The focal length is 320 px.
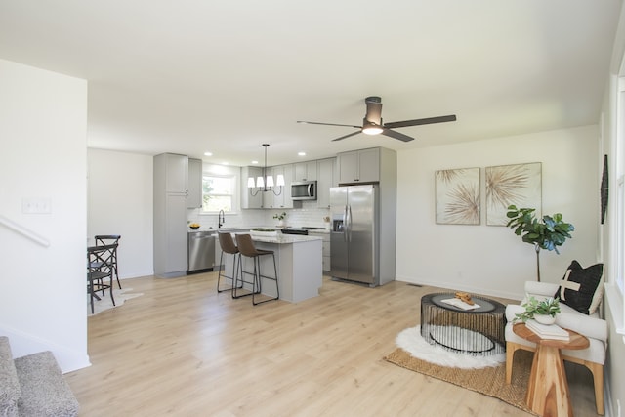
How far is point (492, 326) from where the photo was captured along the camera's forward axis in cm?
314

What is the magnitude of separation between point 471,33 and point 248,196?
256 inches

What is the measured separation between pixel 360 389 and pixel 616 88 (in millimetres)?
2732

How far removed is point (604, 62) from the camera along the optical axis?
242 centimetres

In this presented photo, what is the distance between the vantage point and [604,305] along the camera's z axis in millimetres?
2703

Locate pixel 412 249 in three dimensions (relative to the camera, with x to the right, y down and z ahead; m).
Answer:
(1.82, 0.75, 5.91)

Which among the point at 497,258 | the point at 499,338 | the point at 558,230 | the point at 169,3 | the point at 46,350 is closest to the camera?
the point at 169,3

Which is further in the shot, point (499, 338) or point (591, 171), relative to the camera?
point (591, 171)

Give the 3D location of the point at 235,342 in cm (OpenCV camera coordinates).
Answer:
(-78, 135, 329)

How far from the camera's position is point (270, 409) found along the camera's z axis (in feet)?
7.26

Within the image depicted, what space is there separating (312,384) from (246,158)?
5.25 metres

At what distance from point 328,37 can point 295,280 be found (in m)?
3.36

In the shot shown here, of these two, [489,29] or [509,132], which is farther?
[509,132]

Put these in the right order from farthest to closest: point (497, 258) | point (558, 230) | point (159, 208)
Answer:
point (159, 208) → point (497, 258) → point (558, 230)

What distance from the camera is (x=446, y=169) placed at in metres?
5.46

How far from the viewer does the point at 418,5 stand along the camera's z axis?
1775 millimetres

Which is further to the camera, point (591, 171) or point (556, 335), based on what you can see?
point (591, 171)

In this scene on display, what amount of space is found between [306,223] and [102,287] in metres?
4.26

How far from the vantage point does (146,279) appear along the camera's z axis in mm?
6113

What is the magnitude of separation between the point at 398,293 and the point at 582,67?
12.1 ft

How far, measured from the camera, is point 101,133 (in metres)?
4.63

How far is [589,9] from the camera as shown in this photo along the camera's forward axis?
181cm

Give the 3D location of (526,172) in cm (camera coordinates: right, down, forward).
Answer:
(307, -52, 466)
